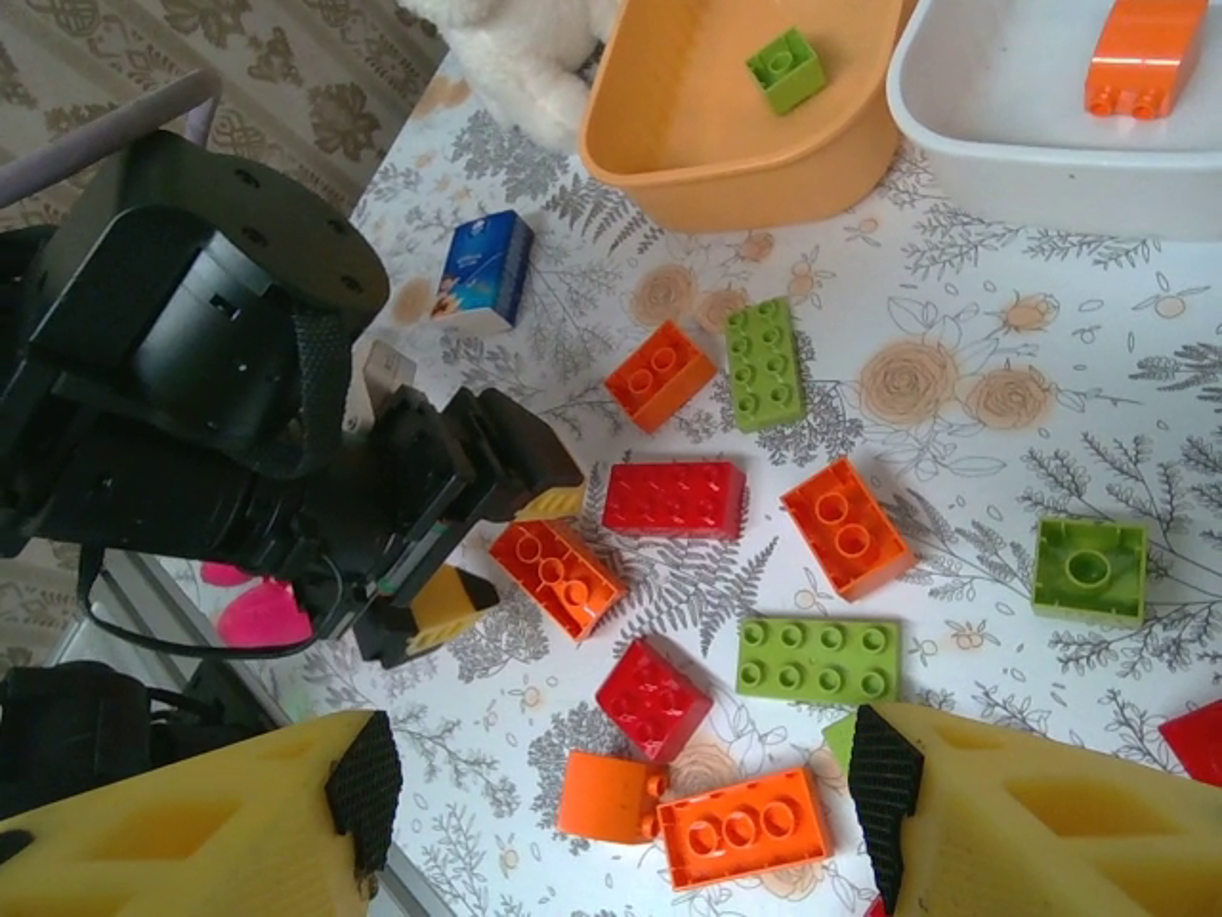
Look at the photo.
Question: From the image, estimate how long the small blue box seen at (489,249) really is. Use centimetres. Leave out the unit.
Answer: 7.9

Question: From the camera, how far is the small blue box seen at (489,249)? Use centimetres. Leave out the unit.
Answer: 46.7

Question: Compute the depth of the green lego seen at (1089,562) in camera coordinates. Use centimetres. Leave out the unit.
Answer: 24.7

